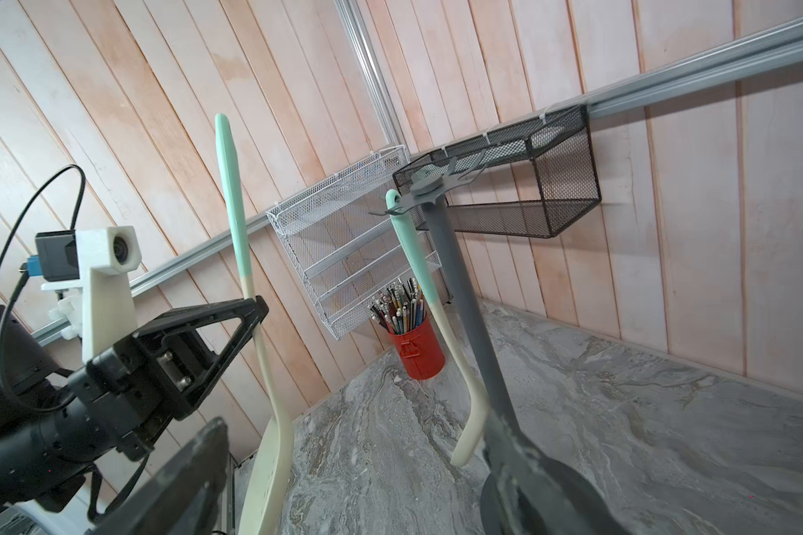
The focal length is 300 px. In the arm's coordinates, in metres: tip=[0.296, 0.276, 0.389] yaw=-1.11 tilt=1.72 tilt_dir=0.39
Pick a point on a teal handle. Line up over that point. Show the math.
Teal handle: at (402, 223)
Going straight down, the gripper lands: below the picture
Error right in the picture: about 0.044 m
Error up in the picture: about 0.179 m
Picture right, in the arm's axes = (cos(yaw), sin(yaw)) = (cos(-1.11), sin(-1.11)) = (0.445, -0.896)
Picture up, in the arm's axes = (-sin(yaw), cos(yaw)) = (0.896, 0.445)
Move = error right * picture right + error up * picture up = 0.044 * (0.445, -0.896) + 0.179 * (0.896, 0.445) = (0.180, 0.040) m
Target = tip + move = (0.296, 0.276) + (0.180, 0.040) = (0.476, 0.316) m
Length of the move = sqrt(0.180^2 + 0.040^2) = 0.184 m
Lined up to begin with (within 0.02 m)? 0.184 >= 0.02, so no
